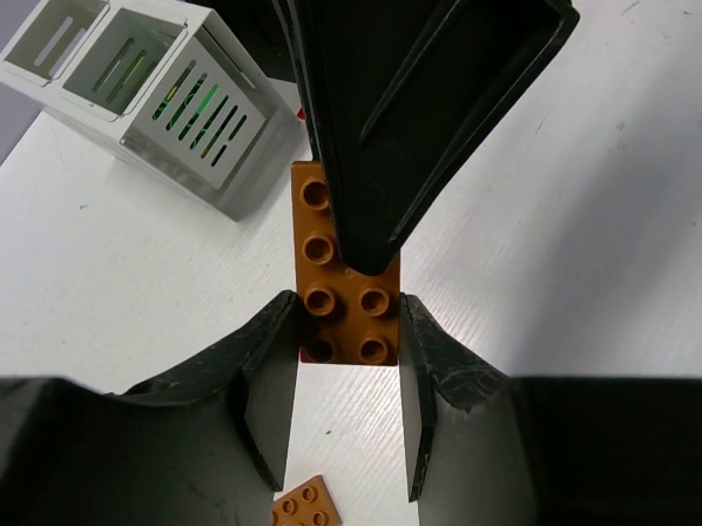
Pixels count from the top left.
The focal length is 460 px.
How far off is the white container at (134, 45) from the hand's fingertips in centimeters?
31.9 cm, roughly.
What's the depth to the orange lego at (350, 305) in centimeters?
Approximately 13.9 cm.
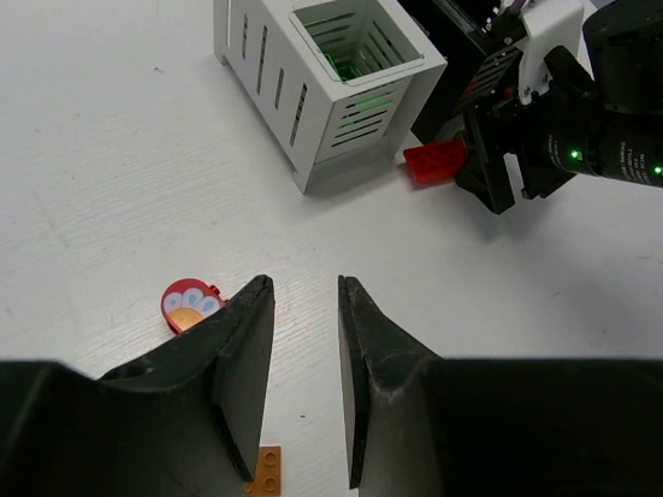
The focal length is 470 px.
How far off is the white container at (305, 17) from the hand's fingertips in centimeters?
28.4 cm, roughly.
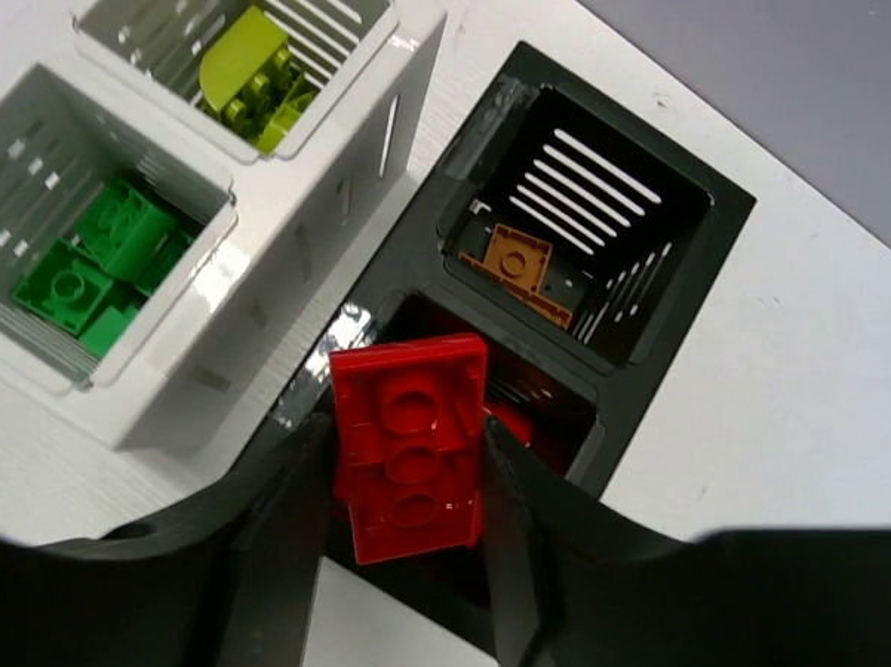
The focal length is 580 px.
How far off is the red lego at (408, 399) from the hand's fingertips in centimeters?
1.4 cm, roughly.
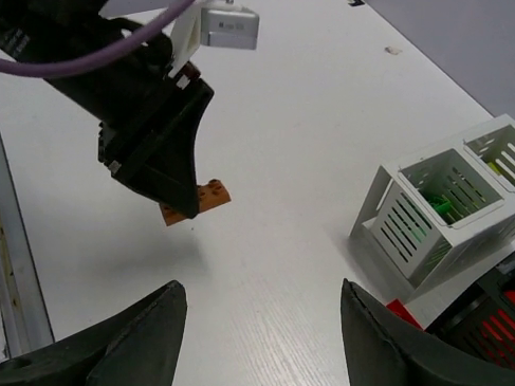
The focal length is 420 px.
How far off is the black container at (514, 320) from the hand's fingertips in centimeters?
27.3 cm, roughly.
